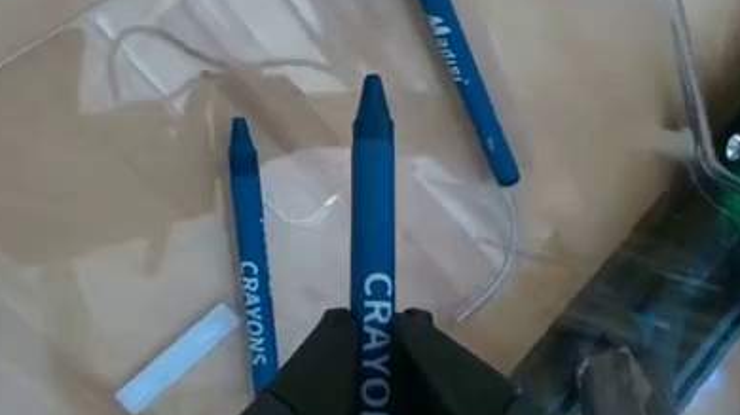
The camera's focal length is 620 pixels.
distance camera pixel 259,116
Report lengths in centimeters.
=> 17.3 cm
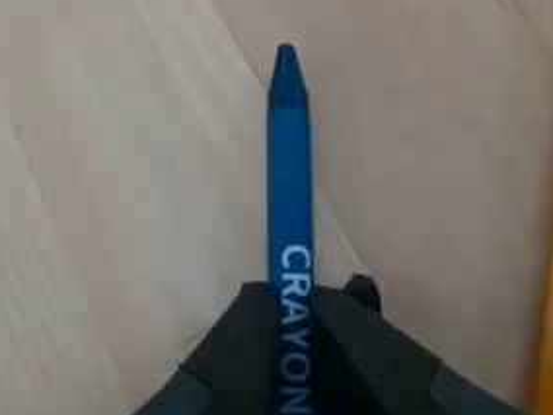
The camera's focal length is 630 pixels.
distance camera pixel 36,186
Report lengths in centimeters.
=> 10.7 cm
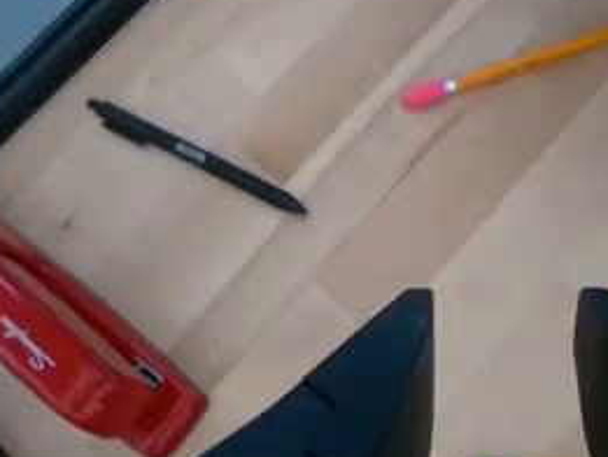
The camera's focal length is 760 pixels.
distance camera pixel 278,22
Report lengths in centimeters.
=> 44.1 cm
